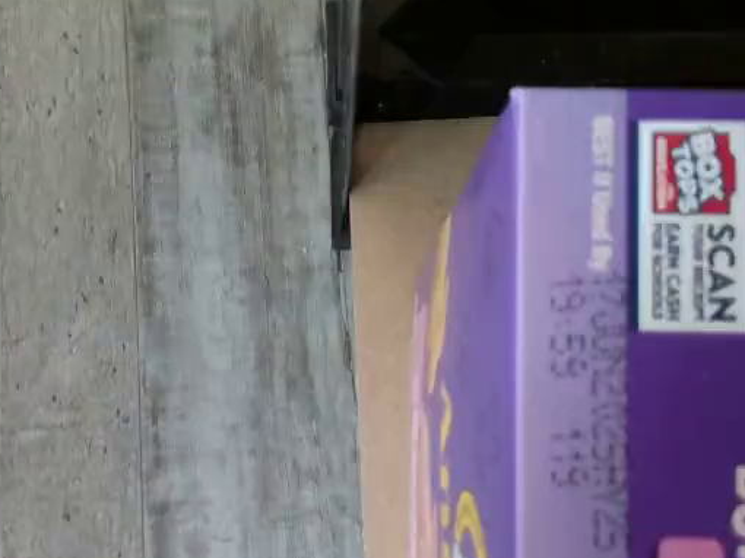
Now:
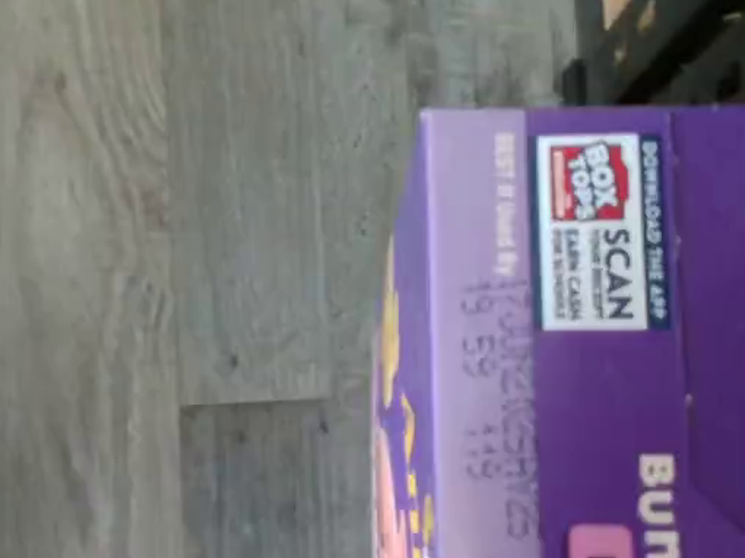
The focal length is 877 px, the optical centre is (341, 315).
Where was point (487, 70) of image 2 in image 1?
[228, 16]
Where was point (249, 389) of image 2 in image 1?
out of view
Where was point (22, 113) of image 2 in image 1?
out of view
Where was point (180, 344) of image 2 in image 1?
out of view
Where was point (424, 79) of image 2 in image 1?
[145, 27]
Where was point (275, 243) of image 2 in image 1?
out of view
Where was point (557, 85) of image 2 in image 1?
[322, 37]
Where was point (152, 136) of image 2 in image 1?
out of view
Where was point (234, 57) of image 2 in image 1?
out of view
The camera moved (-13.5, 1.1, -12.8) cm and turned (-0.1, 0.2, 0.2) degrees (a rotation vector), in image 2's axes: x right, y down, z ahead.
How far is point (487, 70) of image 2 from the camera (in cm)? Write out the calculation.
Same point in image 1: (228, 16)
Lens distortion: small
Without the rotation = (228, 16) rotated by (0.1, -0.2, -0.2) degrees = (224, 15)
Disparity in x = 224 − 487 = -263 px
Pixels from centre = 224 − 341 = -117 px
Depth = (focal length × move right − pixels from centre × move ahead) / disparity = (877 × (-13.5) − (-117) × (-12.8)) / (-263) = (-11839.5 − 1497.6) / (-263) = -13337.1 / (-263) = 50.7 cm
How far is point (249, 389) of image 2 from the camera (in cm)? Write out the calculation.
Same point in image 1: out of view, so can't triangulate
Depth ≈ 49.2 cm
